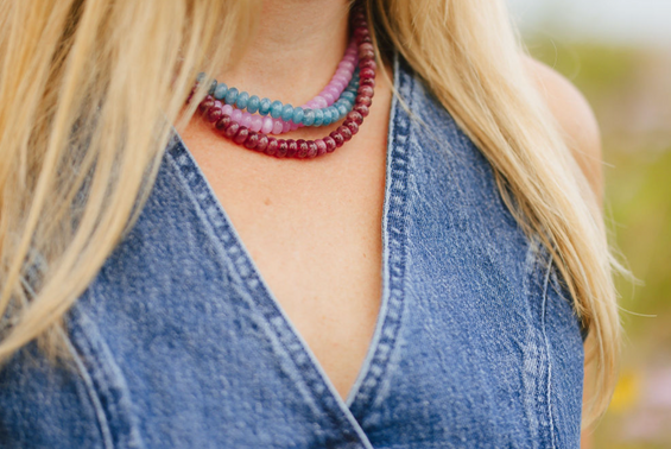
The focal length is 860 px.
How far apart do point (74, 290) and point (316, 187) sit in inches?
12.7

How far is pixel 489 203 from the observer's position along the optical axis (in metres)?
1.12

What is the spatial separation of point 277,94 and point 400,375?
0.38 m

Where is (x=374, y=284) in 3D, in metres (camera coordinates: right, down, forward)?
(0.04, 0.07, 0.97)

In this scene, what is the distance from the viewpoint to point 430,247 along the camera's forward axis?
3.32 feet

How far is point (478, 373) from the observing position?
971mm

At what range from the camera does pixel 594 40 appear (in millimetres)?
4928

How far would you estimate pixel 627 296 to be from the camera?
2772 mm

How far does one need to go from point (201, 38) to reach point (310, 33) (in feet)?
0.62

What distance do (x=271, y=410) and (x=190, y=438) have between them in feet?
0.28

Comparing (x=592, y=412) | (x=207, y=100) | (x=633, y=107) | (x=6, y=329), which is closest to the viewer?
(x=6, y=329)

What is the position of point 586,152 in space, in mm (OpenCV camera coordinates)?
(378, -108, 1327)

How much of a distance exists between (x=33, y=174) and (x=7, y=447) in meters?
0.28

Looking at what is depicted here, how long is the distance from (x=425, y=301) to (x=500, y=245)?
0.18m

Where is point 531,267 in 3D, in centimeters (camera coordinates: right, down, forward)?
(25, 6, 111)

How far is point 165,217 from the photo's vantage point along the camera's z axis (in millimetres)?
908

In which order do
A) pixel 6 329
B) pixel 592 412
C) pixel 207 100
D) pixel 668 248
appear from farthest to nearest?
pixel 668 248 → pixel 592 412 → pixel 207 100 → pixel 6 329

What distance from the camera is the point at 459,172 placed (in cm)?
111

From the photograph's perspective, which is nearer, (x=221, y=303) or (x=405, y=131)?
(x=221, y=303)

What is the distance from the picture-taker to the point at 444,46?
121 cm

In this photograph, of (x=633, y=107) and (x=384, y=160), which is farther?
(x=633, y=107)

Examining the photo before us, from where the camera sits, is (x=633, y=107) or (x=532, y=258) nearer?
(x=532, y=258)

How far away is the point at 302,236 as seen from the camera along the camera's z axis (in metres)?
0.97
